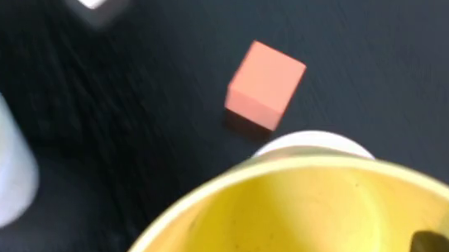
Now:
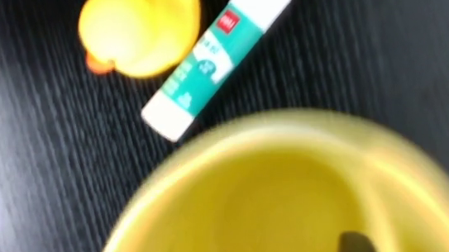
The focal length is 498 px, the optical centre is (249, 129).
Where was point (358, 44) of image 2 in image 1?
[60, 71]
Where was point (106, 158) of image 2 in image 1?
out of view
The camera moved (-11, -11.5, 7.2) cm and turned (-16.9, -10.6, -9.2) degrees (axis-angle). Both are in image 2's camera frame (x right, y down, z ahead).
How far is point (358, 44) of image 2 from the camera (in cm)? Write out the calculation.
In image 1: (60, 71)
Lens distortion: small
Corrected for the turn = (60, 71) rotated by (16.9, 10.6, 9.2) degrees = (172, -105)
Parallax in x = 172 - 358 = -186 px
Pixels from centre = 172 - 249 = -77 px
Depth = (focal length × move right - pixels from centre × move ahead) / parallax = (498 × (-11) - (-77) × 7.2) / (-186) = (-5478 - (-554.4)) / (-186) = -4923.6 / (-186) = 26.5 cm
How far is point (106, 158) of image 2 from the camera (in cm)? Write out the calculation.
In image 1: out of view, so can't triangulate
Depth ≈ 27.6 cm
